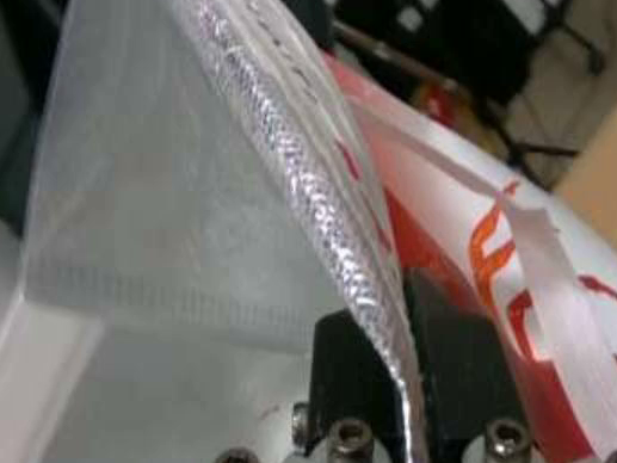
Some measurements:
**Question:** Which is the far one, point (24, 111) or point (424, 11)?
**Answer:** point (424, 11)

**Question:** Is point (557, 69) nearer to the camera than point (2, 164), or the other way round?
**Answer:** point (2, 164)

**Question:** Depth estimate for point (535, 96), please. Report lengths in m.
**Answer:** 2.47

**Question:** What's the range from the camera to point (22, 94)? Report lengths in m.
**Answer:** 0.92

**Question:** How far away from the viewer does point (604, 168) sit? Report lengths in m.
**Answer:** 0.61

